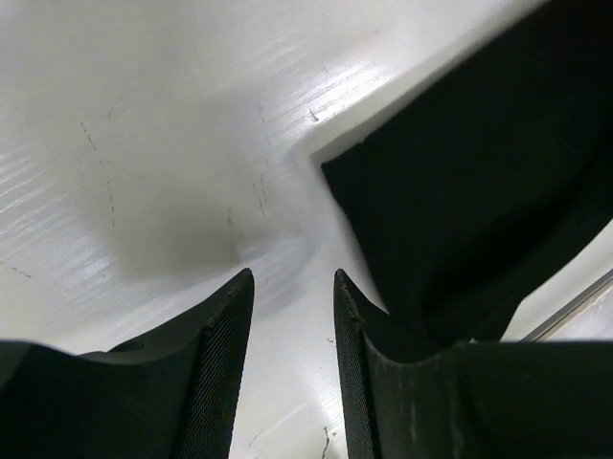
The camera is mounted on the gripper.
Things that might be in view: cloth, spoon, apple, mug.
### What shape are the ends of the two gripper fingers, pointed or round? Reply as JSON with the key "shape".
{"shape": "pointed"}

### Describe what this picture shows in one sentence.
A dark cloth lies on a scuffed, pale, shiny surface, with two black gripper fingers reaching in from the bottom edge.

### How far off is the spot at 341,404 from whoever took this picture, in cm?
About 25.0 centimetres.

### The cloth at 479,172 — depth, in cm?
About 19.3 centimetres.

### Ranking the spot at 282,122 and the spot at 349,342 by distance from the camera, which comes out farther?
The spot at 282,122.

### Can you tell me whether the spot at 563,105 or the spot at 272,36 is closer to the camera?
The spot at 272,36.

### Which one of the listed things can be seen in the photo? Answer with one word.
Cloth

